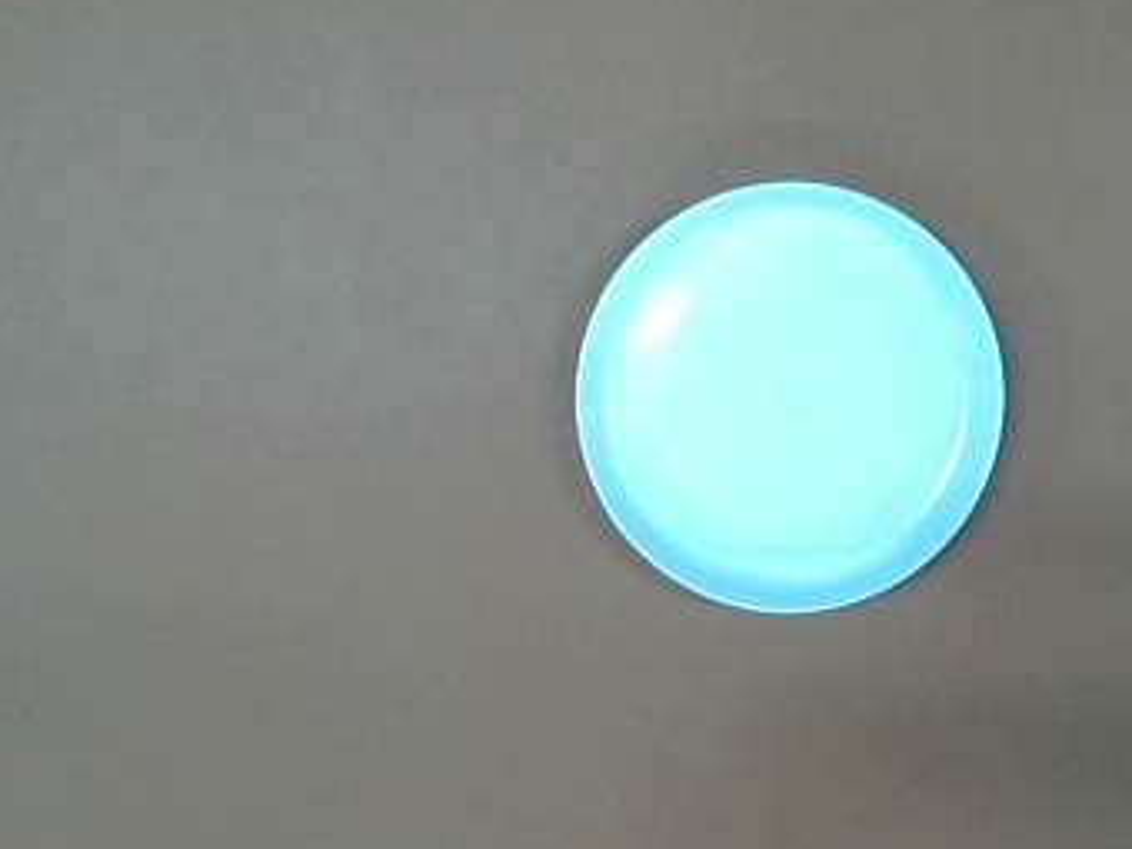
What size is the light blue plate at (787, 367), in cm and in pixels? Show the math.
Actual size ≈ 18.5 cm
Opposite edges: (790, 184), (790, 610)
Size in pixels = 610 − 184 = 426 px
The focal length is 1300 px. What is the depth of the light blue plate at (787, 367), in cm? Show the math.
Distance = focal length × actual size / size in pixels = 1300 × 18.5 / 426 = 56.5 cm
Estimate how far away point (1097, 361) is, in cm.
57.4
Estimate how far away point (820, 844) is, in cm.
61.1
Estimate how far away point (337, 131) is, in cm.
56.8
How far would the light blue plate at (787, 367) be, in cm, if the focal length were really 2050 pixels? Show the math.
Distance = focal length × actual size / size in pixels = 2050 × 18.5 / 426 = 89.0 cm
